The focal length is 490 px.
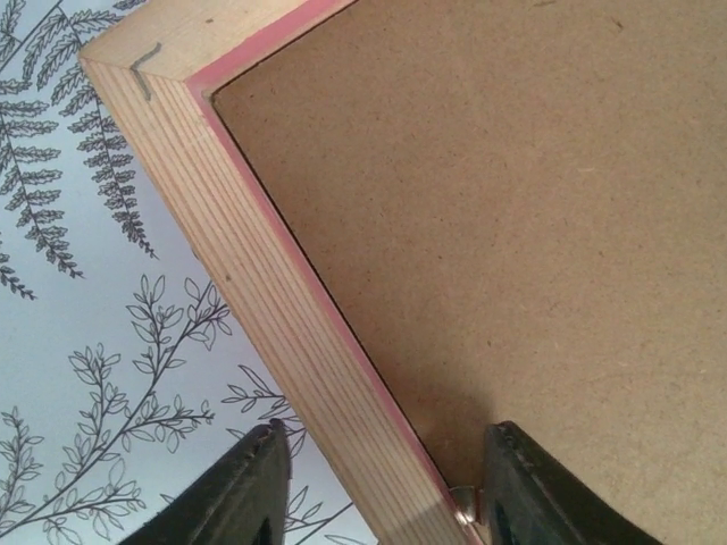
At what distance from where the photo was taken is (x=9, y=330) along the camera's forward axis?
114 millimetres

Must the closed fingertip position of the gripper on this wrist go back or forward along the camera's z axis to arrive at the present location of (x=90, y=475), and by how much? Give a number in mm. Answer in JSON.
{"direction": "forward", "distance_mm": 21}

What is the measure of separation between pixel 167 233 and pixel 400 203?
0.171 ft

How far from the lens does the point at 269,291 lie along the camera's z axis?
0.10 metres

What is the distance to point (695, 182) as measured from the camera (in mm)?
99

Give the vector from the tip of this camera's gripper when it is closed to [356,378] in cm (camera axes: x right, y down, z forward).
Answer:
(-0.6, -1.2, 0.6)

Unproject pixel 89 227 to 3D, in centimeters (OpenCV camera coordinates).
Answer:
(-6.2, -1.0, 11.1)

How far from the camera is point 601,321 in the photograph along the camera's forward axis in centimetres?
10.3

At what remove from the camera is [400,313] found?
0.11 metres

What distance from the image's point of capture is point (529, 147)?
0.334 feet

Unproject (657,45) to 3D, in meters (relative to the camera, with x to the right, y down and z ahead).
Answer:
(0.060, -0.046, 0.098)

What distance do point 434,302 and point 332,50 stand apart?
5.8 centimetres

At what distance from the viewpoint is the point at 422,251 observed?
10.6 cm

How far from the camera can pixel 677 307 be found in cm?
10.2

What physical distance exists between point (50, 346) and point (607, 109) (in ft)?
0.44

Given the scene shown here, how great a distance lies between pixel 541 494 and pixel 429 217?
0.06 meters

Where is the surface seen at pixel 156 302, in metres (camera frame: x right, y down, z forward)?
(-0.047, 0.007, 0.112)

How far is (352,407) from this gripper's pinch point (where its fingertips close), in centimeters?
1.1

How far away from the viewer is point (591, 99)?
0.328ft

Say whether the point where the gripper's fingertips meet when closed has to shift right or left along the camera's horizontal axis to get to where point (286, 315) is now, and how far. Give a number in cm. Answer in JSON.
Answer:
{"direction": "left", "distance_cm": 2.0}

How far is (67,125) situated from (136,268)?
3.5cm

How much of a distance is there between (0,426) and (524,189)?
0.13 meters
